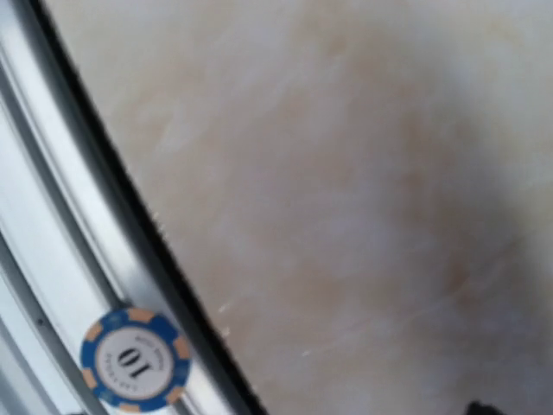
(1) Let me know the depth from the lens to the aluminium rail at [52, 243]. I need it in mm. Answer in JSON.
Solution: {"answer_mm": 146}
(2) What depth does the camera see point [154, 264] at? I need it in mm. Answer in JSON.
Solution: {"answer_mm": 150}
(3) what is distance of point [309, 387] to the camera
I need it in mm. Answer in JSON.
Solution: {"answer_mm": 156}
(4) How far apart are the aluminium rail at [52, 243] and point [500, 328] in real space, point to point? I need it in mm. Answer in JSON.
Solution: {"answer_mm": 173}
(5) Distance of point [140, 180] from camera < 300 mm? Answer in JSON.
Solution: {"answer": true}
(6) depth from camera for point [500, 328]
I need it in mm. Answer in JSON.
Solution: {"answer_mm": 161}
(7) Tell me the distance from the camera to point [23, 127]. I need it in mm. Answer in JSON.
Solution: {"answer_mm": 143}
